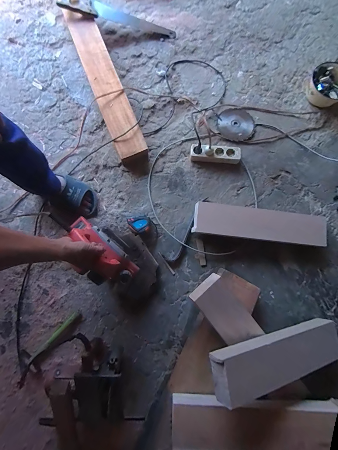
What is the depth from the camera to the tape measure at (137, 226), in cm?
84.9
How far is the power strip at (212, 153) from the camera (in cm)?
91.6
